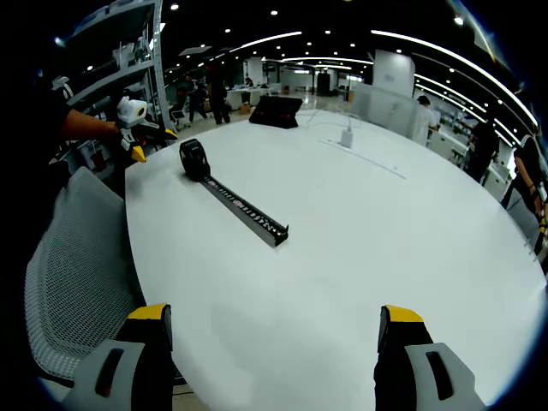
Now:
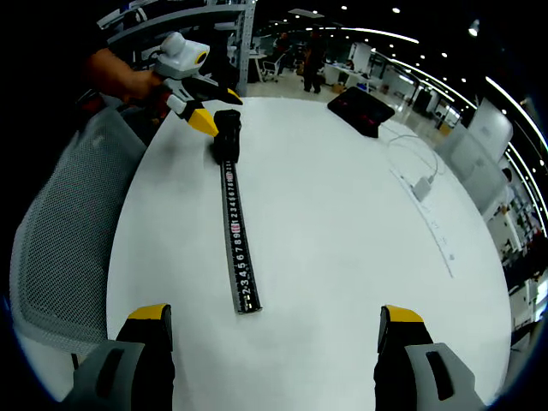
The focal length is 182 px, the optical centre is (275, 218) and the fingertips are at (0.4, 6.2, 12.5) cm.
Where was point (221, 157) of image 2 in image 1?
[197, 175]
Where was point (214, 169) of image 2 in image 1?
[196, 186]
